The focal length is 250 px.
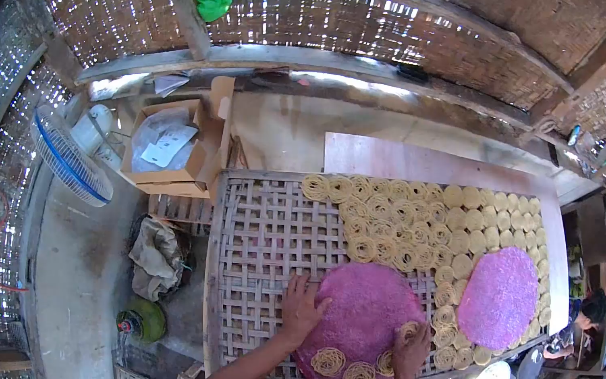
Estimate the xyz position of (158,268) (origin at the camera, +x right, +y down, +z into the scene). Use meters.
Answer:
(-0.738, 0.384, 1.049)

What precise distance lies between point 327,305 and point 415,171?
49.0cm

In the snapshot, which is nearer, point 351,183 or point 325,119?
point 351,183

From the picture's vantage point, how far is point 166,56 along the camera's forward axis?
2.038 feet

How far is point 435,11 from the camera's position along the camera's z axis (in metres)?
0.42

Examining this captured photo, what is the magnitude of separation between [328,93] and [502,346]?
99.1 cm

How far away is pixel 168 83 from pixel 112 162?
1.037ft

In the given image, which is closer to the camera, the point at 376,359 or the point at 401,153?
the point at 376,359

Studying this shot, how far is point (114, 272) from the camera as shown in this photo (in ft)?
3.20

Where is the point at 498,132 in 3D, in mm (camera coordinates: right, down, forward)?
(785, -243, 757)

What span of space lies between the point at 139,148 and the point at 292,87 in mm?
540

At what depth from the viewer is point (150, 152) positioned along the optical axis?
0.70m

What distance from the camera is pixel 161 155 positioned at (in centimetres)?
70.9

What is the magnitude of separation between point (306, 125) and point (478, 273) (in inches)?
29.79

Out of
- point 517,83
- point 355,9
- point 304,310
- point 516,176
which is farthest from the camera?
point 516,176

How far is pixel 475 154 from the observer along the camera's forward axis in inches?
33.58

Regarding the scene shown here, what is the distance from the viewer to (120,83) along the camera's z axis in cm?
71.0

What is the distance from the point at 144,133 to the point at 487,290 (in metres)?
1.20

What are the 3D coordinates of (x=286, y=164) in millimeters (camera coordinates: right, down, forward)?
(-75, -116, 1151)

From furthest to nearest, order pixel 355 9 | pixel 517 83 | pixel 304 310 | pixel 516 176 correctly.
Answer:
pixel 516 176 → pixel 517 83 → pixel 355 9 → pixel 304 310

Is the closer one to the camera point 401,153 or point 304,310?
point 304,310

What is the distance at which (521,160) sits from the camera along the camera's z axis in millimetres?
811

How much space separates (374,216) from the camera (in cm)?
63.7
